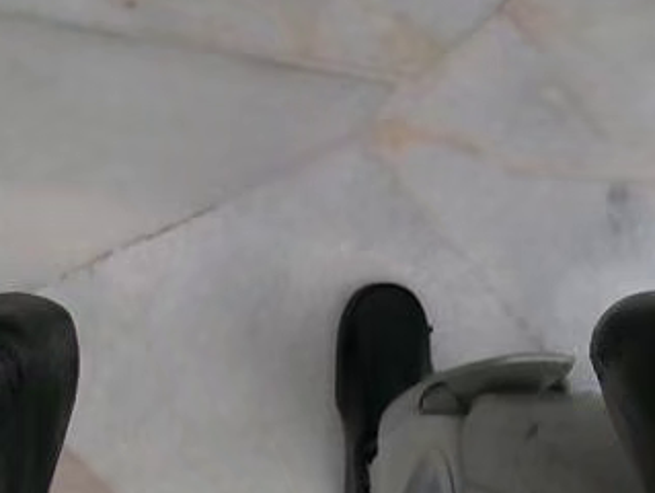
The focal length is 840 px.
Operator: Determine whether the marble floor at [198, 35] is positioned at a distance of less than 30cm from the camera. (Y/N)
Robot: N
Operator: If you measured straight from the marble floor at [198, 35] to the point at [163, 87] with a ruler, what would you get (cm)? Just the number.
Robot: 4.6
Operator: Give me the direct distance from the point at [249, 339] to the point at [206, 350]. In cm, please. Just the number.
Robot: 3.3
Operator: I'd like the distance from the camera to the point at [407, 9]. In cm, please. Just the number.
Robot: 63.5
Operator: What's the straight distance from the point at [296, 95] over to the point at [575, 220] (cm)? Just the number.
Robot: 23.3
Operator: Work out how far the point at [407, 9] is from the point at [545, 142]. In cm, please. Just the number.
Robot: 14.5
